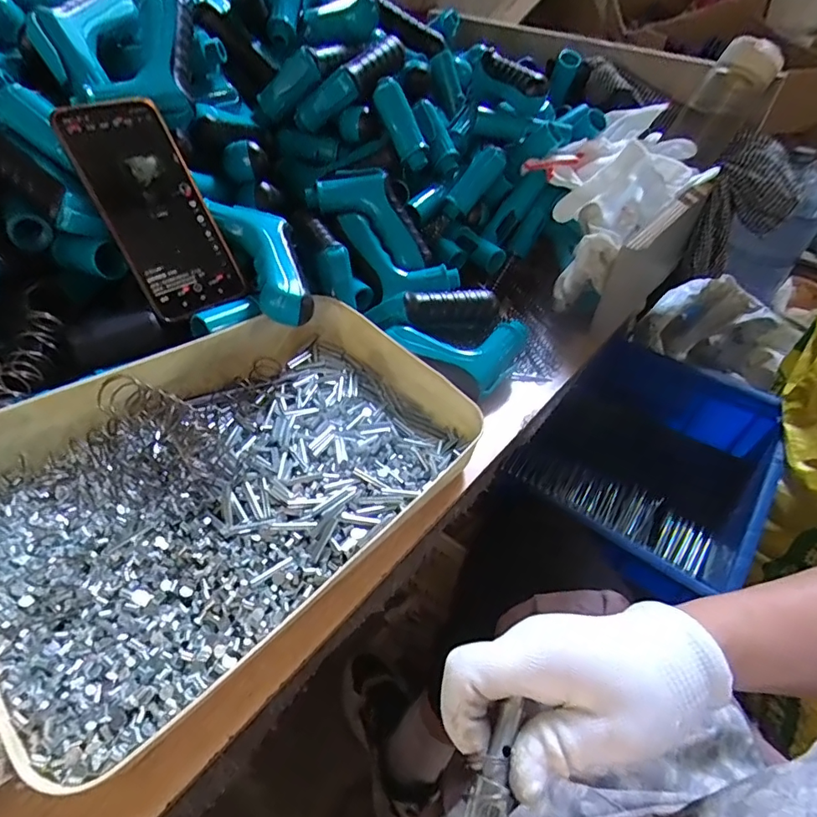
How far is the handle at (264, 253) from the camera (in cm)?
42.4
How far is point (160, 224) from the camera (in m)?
0.389
